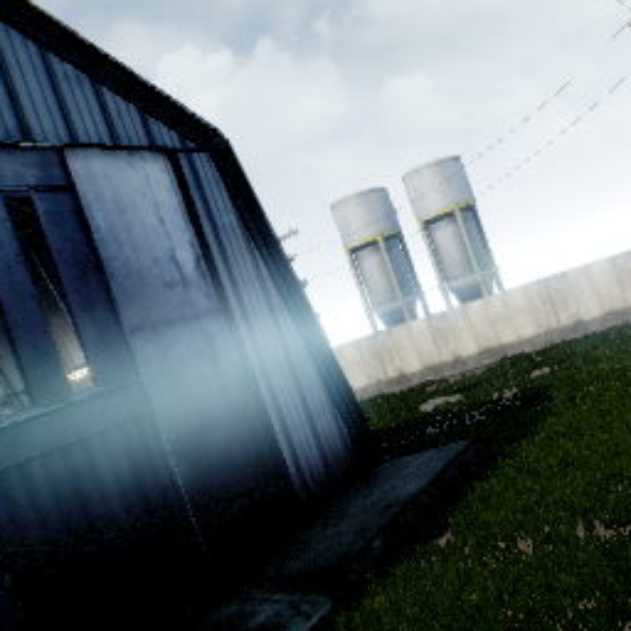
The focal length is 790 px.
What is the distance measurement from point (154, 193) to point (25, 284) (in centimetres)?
503

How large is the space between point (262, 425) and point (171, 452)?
10.8 ft

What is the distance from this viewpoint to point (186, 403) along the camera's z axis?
766 inches

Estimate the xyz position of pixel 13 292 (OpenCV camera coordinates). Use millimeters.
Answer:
(-5687, -478, 16367)

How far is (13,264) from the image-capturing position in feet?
54.3

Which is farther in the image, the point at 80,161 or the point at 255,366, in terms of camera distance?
the point at 255,366

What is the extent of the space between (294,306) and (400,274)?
29.4 m

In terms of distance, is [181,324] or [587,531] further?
[181,324]

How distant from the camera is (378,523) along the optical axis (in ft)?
61.5

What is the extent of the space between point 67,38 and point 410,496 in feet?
45.5

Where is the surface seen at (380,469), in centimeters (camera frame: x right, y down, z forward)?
(213, 474, 2448)

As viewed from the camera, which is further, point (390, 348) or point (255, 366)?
point (390, 348)

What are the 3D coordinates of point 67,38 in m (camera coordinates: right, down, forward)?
(-5.71, -6.59, 19.64)

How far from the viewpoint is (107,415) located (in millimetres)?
17303

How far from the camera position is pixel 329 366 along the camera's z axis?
2476 centimetres

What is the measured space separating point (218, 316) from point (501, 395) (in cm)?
1541

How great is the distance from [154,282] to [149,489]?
16.4ft

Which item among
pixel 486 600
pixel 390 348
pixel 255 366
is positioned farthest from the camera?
pixel 390 348

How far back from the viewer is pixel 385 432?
110ft

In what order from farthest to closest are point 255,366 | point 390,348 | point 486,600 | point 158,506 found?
point 390,348 → point 255,366 → point 158,506 → point 486,600

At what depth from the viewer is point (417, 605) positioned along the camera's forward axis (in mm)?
13884

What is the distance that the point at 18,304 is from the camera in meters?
16.4

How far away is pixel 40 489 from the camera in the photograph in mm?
15631
